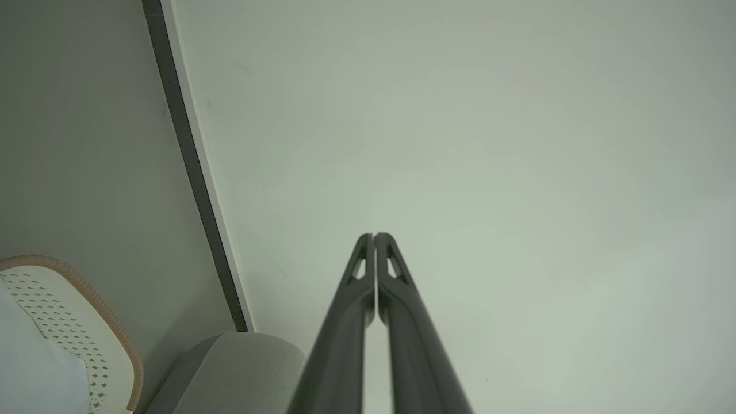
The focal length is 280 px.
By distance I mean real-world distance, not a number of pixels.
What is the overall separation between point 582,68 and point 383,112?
44.3cm

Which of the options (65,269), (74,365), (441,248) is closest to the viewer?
(65,269)

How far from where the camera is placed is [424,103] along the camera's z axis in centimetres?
63.8

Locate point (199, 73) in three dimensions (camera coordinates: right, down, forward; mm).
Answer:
(-384, -330, 619)

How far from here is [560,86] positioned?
611 millimetres

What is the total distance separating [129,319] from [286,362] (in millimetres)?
342

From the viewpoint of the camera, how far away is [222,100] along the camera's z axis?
0.65 m

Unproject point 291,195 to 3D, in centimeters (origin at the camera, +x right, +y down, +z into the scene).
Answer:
(-21.0, -6.4, 75.3)

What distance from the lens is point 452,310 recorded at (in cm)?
92.6

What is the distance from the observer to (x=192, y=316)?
758 mm

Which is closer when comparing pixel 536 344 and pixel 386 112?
pixel 386 112

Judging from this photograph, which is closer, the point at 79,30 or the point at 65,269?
the point at 65,269

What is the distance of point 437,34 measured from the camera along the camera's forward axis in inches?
22.63

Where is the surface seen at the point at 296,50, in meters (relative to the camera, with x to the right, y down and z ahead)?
(-0.156, -0.362, 0.594)

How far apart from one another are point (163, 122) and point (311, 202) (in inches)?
15.38

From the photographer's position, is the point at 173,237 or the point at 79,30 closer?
the point at 79,30

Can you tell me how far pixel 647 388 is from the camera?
1086 millimetres

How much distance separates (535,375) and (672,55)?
3.592 feet

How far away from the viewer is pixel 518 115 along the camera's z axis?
0.64 metres

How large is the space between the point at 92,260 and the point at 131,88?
0.35m

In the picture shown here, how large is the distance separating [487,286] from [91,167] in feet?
3.27

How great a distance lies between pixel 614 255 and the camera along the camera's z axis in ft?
2.64

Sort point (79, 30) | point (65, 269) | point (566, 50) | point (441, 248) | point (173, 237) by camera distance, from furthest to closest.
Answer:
point (441, 248), point (173, 237), point (566, 50), point (79, 30), point (65, 269)
